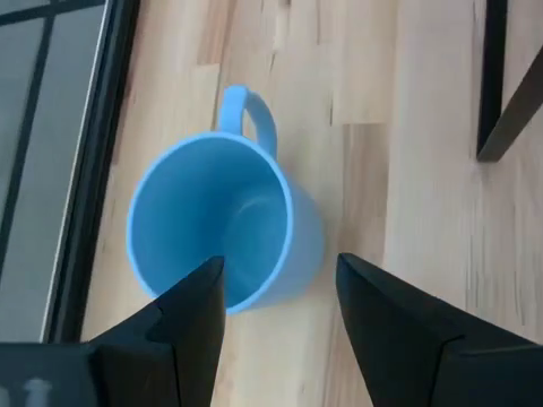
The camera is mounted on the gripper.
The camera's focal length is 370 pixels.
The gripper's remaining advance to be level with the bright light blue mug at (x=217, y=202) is 129mm.
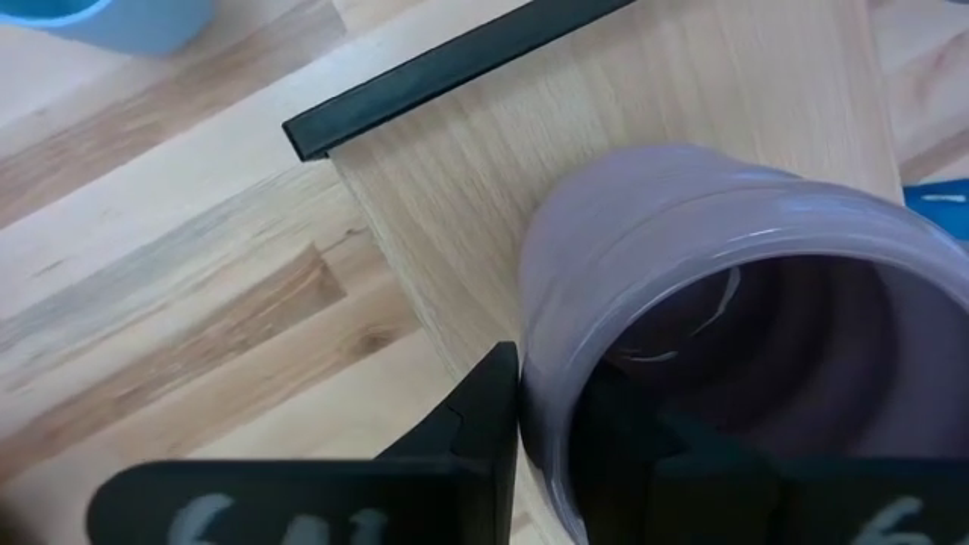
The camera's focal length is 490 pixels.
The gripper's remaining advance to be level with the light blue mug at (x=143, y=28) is 147mm.
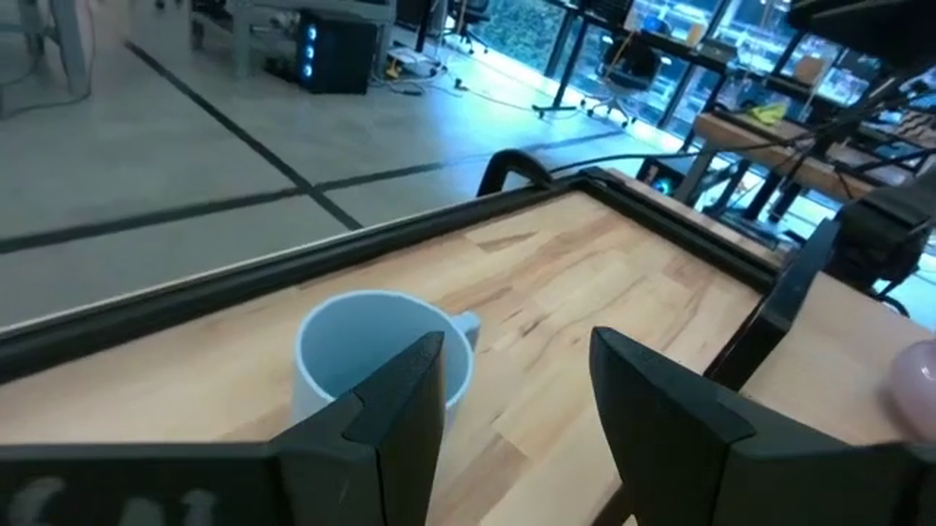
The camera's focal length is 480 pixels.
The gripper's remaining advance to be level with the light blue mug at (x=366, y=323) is 143mm.
